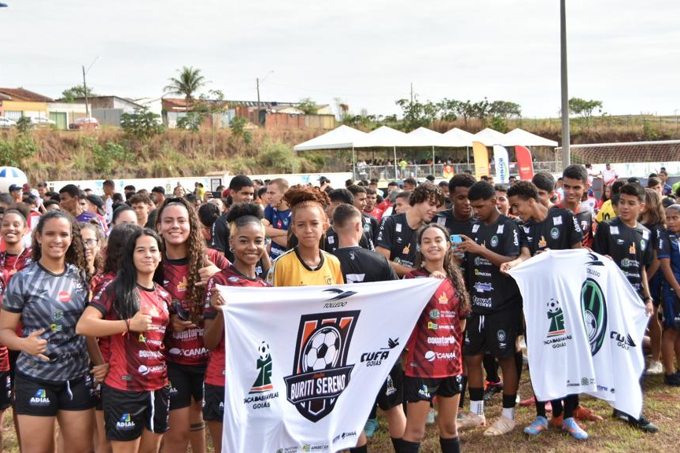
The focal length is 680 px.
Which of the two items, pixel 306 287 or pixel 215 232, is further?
pixel 215 232

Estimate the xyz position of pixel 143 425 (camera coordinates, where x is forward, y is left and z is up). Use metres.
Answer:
(3.85, 1.11, -1.12)

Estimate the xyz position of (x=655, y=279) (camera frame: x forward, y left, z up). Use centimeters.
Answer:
(714, -336, -57)

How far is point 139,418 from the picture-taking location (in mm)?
3818

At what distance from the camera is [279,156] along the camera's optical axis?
49.1 m

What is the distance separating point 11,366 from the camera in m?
5.00

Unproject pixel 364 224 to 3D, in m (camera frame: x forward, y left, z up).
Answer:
(6.61, -0.23, 0.02)

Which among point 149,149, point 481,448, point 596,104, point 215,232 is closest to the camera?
point 481,448

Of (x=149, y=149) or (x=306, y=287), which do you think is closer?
(x=306, y=287)

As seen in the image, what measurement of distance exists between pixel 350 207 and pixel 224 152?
46.8 meters

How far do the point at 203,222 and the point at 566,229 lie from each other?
3628 mm

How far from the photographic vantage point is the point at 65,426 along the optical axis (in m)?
3.96

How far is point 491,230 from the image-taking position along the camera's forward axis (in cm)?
564

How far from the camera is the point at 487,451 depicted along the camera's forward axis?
5.32m

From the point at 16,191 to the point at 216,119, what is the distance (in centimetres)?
4254

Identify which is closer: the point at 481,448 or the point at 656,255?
the point at 481,448

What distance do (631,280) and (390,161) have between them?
134 feet

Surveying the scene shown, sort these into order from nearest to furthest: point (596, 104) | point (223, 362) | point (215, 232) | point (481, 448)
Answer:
point (223, 362) < point (481, 448) < point (215, 232) < point (596, 104)

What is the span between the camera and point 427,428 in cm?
593

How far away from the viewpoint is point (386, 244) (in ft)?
20.3

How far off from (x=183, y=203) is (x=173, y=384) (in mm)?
1146

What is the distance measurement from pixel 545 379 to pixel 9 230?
440 cm

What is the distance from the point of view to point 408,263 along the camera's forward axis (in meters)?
6.08
